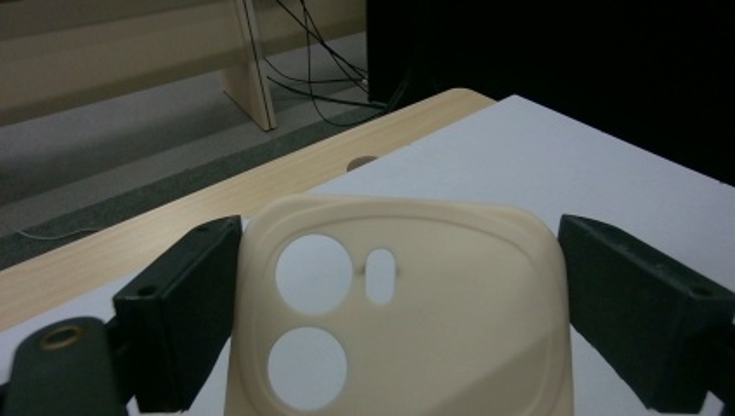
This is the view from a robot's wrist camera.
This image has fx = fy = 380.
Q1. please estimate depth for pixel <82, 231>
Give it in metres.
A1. 1.283 metres.

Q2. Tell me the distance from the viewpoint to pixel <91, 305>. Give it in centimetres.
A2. 29.3 centimetres from the camera.

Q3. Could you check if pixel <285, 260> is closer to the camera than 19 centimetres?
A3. nope

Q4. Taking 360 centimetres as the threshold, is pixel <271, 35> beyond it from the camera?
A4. nope

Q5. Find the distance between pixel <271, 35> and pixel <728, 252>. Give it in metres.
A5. approx 1.548 metres

